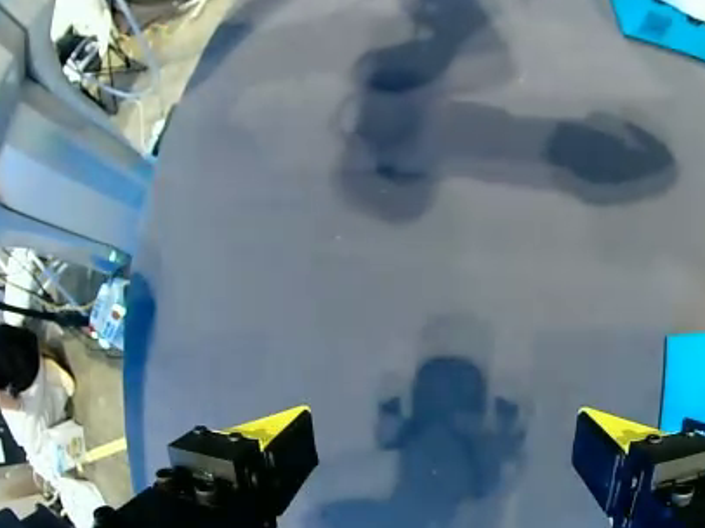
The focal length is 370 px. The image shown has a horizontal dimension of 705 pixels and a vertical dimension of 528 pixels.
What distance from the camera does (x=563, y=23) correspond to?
0.352 m

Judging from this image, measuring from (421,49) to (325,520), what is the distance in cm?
54.4

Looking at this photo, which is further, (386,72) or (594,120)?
(386,72)

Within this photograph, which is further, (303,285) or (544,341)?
(303,285)

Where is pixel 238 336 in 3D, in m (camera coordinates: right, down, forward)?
(-0.125, 0.074, 0.375)

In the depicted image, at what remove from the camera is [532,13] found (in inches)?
14.44

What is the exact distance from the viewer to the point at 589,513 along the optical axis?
0.240 m

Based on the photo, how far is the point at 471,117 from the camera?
0.355m

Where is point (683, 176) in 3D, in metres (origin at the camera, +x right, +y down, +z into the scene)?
(0.357, -0.108, 0.274)

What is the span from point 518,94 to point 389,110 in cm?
14.5

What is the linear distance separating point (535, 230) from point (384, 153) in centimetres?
17.3

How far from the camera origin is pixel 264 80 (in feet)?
1.461

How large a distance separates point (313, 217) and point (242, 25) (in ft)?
1.312

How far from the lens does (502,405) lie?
29.0 centimetres

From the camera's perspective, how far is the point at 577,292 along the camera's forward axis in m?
0.290

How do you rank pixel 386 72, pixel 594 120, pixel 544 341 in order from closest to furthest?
pixel 544 341
pixel 594 120
pixel 386 72

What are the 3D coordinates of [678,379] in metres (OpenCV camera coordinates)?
(0.304, 0.112, 0.233)

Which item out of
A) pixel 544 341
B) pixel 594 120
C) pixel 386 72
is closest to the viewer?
pixel 544 341

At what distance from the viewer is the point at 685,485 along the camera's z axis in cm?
4.3

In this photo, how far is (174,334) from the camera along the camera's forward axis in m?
0.401

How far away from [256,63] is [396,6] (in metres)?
0.211

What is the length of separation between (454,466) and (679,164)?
1.354 ft

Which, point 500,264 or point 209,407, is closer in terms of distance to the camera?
point 500,264
